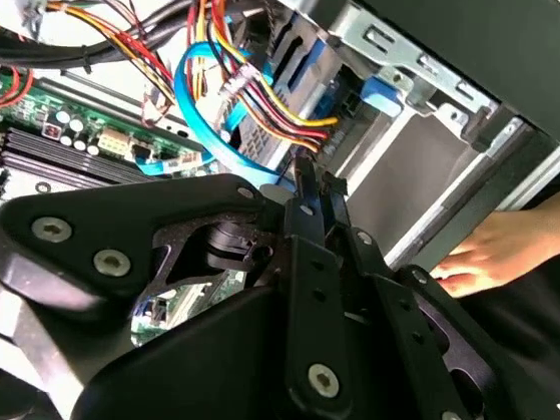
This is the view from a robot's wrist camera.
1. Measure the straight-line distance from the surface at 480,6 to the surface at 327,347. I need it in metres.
0.125 m
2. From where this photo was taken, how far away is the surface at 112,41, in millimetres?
204 mm
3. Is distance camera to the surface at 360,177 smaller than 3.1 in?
no
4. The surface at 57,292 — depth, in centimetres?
6.5 cm
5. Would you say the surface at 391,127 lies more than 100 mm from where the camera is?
yes
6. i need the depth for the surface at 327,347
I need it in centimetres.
7.0 cm
